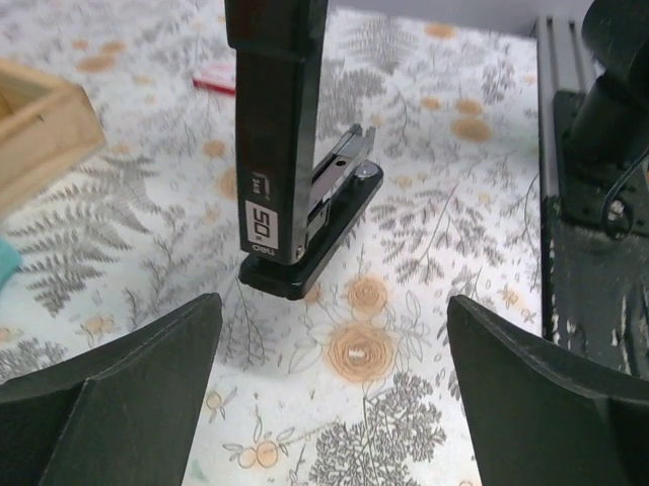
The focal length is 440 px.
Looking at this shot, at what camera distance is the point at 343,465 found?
220 mm

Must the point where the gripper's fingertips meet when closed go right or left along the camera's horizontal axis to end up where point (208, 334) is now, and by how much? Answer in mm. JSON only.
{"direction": "left", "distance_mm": 40}

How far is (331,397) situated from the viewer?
0.798 feet

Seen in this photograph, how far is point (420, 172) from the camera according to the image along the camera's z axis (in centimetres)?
37.2

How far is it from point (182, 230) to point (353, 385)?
0.17 meters

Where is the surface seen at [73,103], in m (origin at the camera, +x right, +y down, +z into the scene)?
(-0.196, -0.109, 0.348)

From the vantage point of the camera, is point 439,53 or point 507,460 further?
point 439,53

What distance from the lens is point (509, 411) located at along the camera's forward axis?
0.09 meters

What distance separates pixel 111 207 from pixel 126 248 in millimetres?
48

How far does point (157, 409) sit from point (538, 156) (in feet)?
1.30

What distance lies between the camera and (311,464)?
220mm

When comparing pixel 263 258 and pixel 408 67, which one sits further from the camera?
pixel 408 67

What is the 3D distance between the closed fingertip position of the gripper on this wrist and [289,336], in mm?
127

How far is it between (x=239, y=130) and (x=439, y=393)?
0.598ft

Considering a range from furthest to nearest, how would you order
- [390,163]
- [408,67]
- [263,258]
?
[408,67]
[390,163]
[263,258]

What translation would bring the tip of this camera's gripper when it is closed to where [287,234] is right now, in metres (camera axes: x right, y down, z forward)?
(-0.018, -0.024, 0.023)

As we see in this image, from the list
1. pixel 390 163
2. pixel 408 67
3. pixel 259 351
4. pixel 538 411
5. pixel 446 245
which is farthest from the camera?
pixel 408 67

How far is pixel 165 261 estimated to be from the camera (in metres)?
0.30

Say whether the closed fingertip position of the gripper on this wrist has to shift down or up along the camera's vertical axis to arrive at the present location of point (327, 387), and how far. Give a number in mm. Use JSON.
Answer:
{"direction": "down", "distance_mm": 62}

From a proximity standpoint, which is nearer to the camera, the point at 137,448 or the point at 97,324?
the point at 137,448

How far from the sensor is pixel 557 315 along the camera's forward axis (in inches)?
10.94

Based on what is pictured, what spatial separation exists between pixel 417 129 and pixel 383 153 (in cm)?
5.3

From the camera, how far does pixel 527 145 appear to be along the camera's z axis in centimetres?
40.2

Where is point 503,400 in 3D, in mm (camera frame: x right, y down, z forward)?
(41, 36, 97)

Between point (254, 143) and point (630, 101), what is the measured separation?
0.32 m

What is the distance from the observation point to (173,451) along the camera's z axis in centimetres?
10.9

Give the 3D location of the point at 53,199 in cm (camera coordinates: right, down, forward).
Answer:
(-20.8, -3.3, 34.2)
